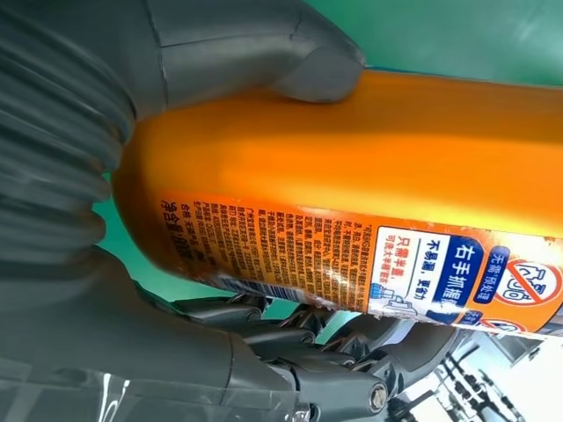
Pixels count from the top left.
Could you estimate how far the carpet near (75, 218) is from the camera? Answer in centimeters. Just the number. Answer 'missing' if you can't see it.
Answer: missing
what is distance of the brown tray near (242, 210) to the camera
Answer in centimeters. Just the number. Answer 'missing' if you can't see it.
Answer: missing
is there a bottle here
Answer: Yes
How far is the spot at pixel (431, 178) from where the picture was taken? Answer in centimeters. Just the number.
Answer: 9
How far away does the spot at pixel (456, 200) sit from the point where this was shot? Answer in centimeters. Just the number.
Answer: 9
